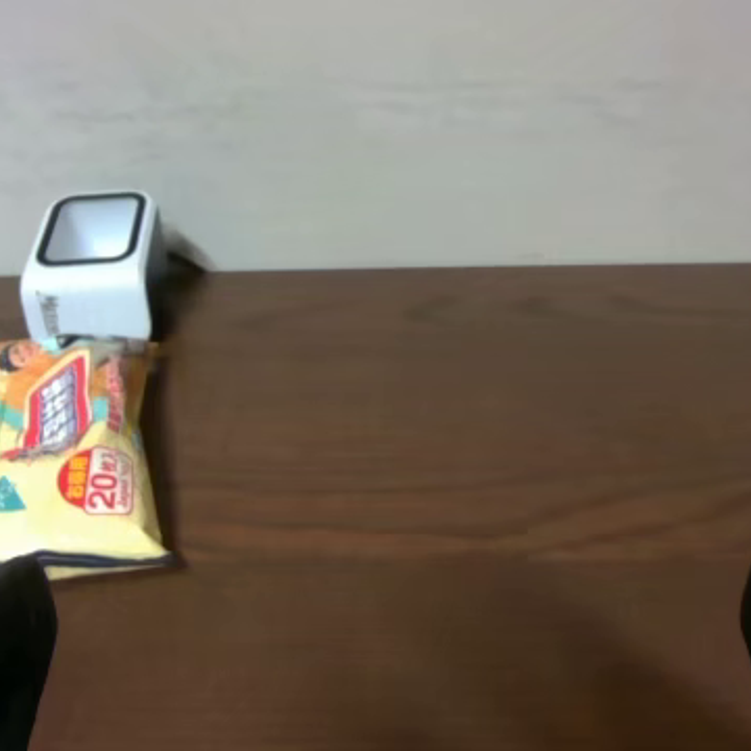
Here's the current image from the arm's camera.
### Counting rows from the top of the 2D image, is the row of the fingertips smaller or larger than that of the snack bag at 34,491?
The row number is larger for the fingertips.

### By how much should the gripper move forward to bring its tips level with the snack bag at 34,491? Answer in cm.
Roughly 17.7 centimeters.

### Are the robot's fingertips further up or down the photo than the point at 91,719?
In the photo, the robot's fingertips appear further up.

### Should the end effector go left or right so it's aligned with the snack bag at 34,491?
That's left.

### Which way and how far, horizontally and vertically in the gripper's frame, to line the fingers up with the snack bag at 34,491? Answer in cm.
The gripper should go 15.8 centimeters left and 10.1 centimeters down.

